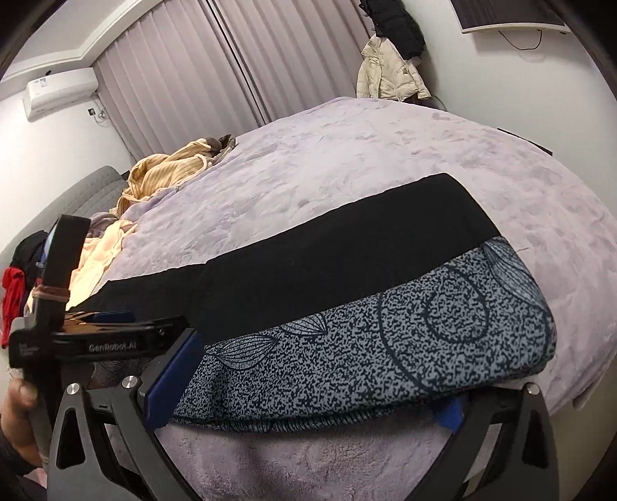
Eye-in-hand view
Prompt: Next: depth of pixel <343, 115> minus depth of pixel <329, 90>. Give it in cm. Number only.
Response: -83.9

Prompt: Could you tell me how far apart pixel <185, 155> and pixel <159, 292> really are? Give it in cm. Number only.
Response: 100.8

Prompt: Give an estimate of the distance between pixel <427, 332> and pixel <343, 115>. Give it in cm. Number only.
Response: 83.0

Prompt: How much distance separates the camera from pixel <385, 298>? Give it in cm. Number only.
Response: 9.3

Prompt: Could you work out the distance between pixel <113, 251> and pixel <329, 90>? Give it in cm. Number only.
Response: 184.9

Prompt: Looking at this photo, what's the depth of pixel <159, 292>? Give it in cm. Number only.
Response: 23.1

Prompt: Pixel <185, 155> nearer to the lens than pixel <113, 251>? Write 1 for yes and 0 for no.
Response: 0

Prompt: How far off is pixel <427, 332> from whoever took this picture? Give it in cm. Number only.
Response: 7.1

